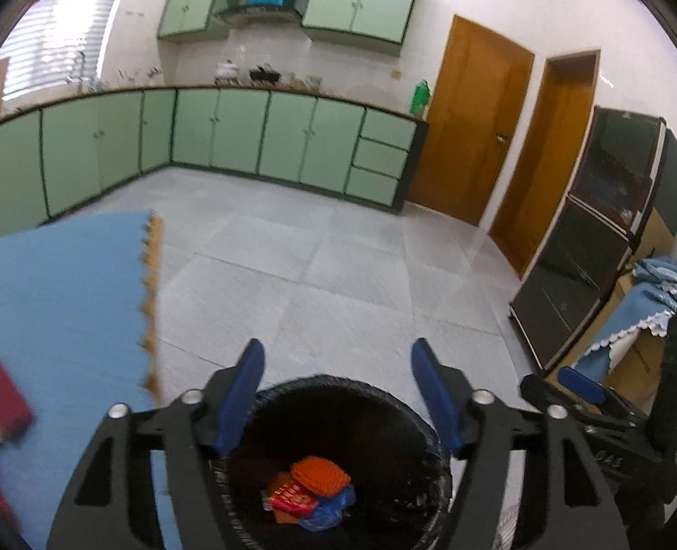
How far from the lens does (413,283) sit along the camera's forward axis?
1268 mm

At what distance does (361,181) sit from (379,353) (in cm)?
142.3

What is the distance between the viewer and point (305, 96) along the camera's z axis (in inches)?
63.98

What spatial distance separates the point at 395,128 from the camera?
5.502ft

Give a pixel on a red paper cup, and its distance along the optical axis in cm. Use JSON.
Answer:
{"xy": [292, 498], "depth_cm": 36.8}

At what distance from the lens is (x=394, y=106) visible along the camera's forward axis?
2.02 metres

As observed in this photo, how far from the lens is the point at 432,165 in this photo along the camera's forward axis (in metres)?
2.26

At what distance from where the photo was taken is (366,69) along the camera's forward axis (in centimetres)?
186.8

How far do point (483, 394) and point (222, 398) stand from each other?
0.293ft

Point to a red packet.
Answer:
(0,397)

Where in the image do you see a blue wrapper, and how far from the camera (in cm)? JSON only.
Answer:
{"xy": [330, 510], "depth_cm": 36.2}

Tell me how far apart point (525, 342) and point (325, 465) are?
1138 millimetres

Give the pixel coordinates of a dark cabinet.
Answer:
(604, 234)

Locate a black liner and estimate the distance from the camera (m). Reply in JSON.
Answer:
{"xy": [419, 423], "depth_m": 0.358}

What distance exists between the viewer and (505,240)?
7.545ft

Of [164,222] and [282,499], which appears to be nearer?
[282,499]

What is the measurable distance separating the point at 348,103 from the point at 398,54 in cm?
75.5

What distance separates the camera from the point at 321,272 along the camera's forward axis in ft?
3.83

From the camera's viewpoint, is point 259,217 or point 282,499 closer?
point 282,499

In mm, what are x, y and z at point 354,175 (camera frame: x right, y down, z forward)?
(116, -728, 1904)

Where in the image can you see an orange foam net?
(321, 476)

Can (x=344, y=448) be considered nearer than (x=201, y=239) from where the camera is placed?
Yes

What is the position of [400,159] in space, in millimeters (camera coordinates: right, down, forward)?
(436, -818, 1793)
